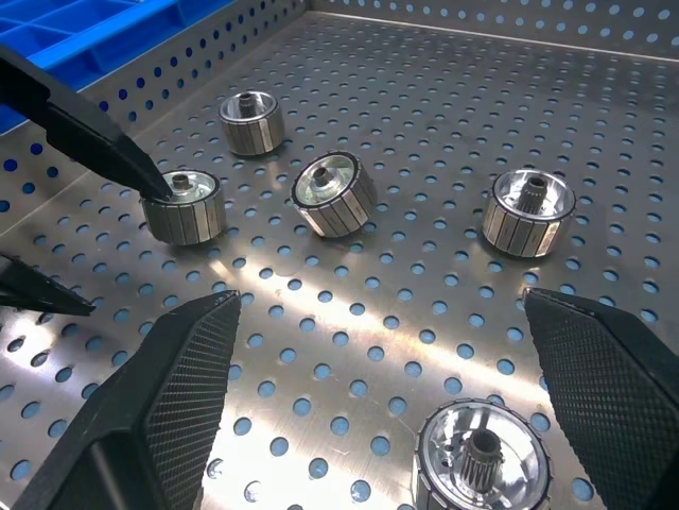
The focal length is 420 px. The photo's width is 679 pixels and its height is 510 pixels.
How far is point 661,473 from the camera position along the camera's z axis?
0.202 ft

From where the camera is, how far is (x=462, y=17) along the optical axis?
0.378 metres

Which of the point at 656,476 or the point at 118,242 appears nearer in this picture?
the point at 656,476

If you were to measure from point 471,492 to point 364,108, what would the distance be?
26.1cm

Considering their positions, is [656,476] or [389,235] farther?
[389,235]

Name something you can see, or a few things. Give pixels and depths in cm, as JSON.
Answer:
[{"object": "roller", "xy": [484, 462], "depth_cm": 11.3}]

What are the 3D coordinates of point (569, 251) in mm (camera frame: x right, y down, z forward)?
(117, -2, 207)

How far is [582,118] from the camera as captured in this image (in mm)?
282

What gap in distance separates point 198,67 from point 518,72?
0.835 feet

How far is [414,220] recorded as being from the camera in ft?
0.751

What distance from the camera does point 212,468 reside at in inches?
5.96

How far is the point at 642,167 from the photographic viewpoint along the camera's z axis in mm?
245

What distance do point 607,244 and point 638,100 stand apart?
0.154 meters

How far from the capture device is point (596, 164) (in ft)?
0.823

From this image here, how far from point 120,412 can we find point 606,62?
40.9 centimetres

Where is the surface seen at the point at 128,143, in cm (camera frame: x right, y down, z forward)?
(-9.2, -5.0, 18.9)

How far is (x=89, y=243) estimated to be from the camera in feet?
0.762

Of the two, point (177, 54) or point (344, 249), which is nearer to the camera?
point (344, 249)
